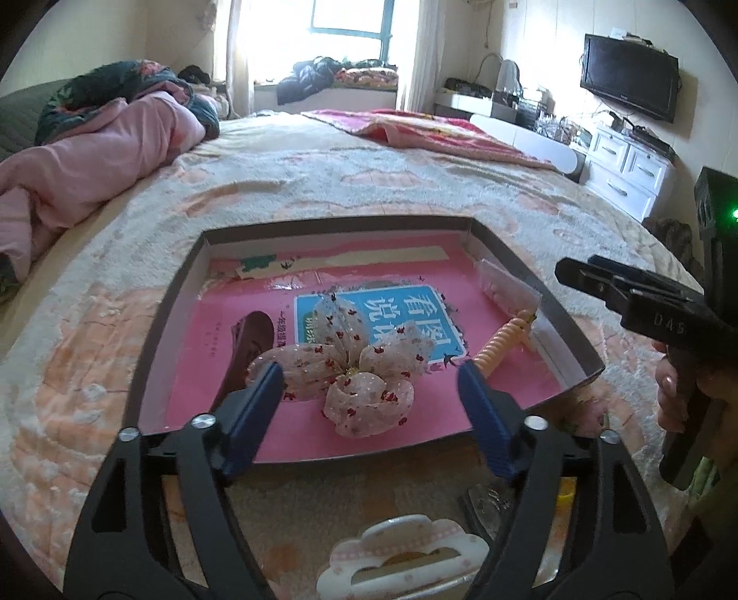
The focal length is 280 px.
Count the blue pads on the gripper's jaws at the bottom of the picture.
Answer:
Two blue pads.
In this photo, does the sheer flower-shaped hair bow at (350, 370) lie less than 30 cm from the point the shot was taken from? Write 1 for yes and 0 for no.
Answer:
1
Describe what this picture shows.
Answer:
A gripper's two jaws point at a shallow box with a pink bottom holding a sheer bow and other small items on a bed, with a hand holding a black device on the right and a bright window in the background.
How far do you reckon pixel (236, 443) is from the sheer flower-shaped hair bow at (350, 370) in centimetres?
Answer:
9.6
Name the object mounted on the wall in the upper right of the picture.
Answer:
It is a black flat-screen television.
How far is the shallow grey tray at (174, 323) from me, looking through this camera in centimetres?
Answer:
17.7
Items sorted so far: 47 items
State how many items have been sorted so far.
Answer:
So far, 47 items have been sorted.
